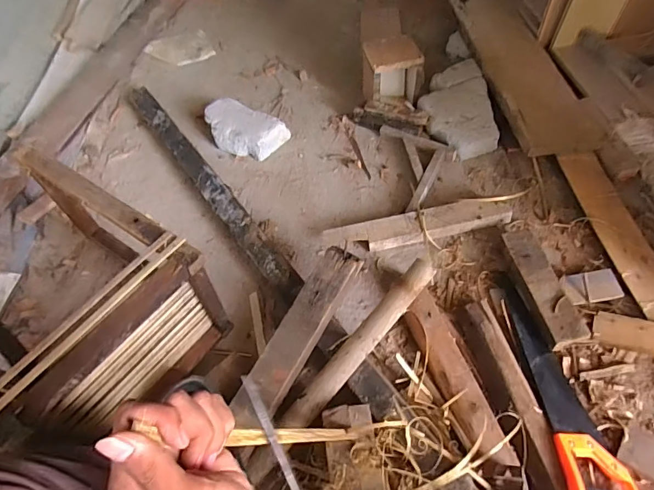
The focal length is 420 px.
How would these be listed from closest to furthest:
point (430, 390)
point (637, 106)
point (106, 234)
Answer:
point (430, 390)
point (106, 234)
point (637, 106)

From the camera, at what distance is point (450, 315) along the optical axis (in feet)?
2.65

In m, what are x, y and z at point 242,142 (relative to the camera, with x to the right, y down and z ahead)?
(-0.209, -0.258, 1.068)

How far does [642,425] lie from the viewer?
0.67 m

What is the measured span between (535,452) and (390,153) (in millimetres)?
705

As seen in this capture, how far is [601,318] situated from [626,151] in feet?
1.40

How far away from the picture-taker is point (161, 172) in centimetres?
109.5

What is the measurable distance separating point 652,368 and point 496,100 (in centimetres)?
66.8

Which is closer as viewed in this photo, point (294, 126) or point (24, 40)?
point (294, 126)

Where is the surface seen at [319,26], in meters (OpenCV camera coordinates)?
(-0.024, -0.732, 1.413)

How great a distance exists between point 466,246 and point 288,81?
0.72 metres

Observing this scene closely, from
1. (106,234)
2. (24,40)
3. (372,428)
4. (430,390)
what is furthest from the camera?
(24,40)

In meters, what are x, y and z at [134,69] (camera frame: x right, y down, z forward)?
(-0.588, -0.537, 1.323)

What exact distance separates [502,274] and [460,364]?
22.6cm

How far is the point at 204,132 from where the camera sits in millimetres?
1156

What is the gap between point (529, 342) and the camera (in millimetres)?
746

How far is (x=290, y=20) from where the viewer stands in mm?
1464

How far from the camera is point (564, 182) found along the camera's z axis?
3.050ft

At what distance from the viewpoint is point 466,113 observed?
102.0 centimetres

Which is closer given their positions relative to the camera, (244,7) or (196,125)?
(196,125)

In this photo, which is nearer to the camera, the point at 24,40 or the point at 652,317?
the point at 652,317

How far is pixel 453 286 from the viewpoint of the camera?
0.84m

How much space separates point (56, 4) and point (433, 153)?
1361mm
